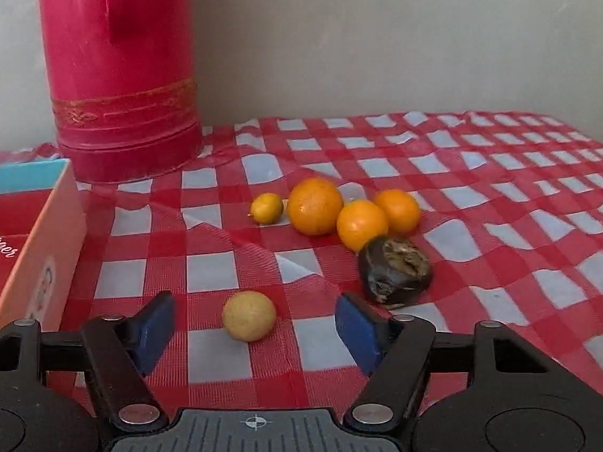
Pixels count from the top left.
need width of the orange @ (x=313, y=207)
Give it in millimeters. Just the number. 34
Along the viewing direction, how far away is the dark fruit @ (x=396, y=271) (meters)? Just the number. 0.20
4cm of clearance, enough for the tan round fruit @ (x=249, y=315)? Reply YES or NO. YES
